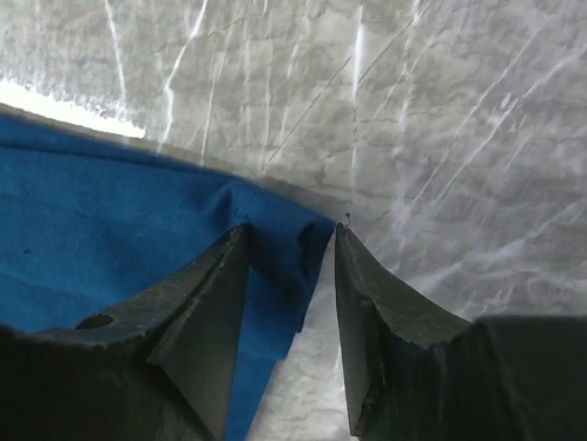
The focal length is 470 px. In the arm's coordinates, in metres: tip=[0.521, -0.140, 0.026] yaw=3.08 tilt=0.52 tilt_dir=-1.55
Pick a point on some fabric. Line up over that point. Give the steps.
Fabric: pixel (46, 223)
Where the gripper would land: (290, 232)
Offset right in the picture ~ -0.085 m
Offset up in the picture ~ 0.000 m
Picture right, in the arm's axes = (cos(yaw), sin(yaw)) = (cos(3.08), sin(3.08)) = (-0.998, 0.062)
Picture up, in the arm's axes = (-sin(yaw), cos(yaw)) = (-0.062, -0.998)
Move = offset right * picture right + offset up * picture up = -0.085 * (-0.998, 0.062) + 0.000 * (-0.062, -0.998) = (0.085, -0.005) m
Goal = tip + move = (0.521, -0.140) + (0.085, -0.005) = (0.606, -0.145) m
Distance to move = sqrt(0.085**2 + (-0.005)**2) = 0.085 m
Lined up before moving (within 0.02 m)? 0.085 >= 0.02, so no
